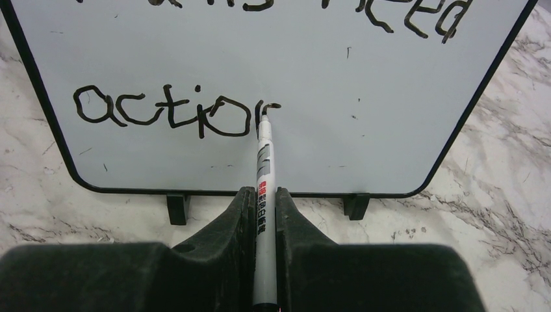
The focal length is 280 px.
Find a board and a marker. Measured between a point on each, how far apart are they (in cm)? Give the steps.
Board: pixel (154, 71), depth ≈ 17.3 cm
Marker: pixel (264, 288), depth ≈ 9.6 cm
Gap in the image plane ≈ 12.2 cm
Depth gap = 17.3 − 9.6 = 7.7 cm
Total distance = √(gap in the image plane² + depth gap²) = √(12.2² + 7.7²) = 14.4 cm
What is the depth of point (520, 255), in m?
0.30
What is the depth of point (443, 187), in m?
0.31
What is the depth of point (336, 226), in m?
0.27
